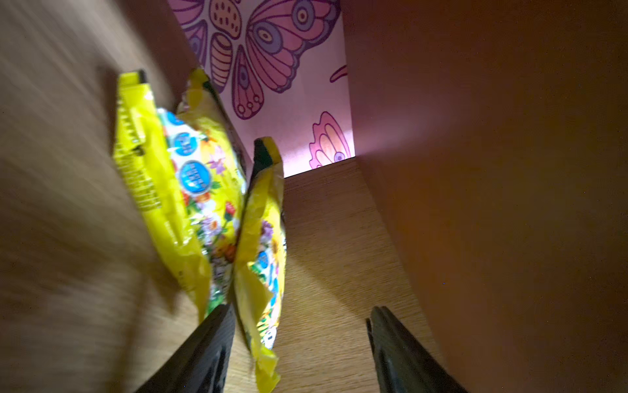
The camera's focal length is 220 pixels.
Of the surface at <65, 249> and the surface at <215, 189>, the one nearer the lens is the surface at <65, 249>.
Along the camera's viewing axis, the surface at <281, 333> is 20.3 cm out.
In this photo, of the surface at <319, 68> and the surface at <122, 244>, the one closer to the camera is the surface at <122, 244>.
The surface at <199, 256> appears at a camera distance of 9.7 cm.
The estimated depth of the surface at <107, 244> from the camera is 8.4 cm.
A straight line from the surface at <215, 189> to the surface at <65, 249> would be 5.3 cm long.
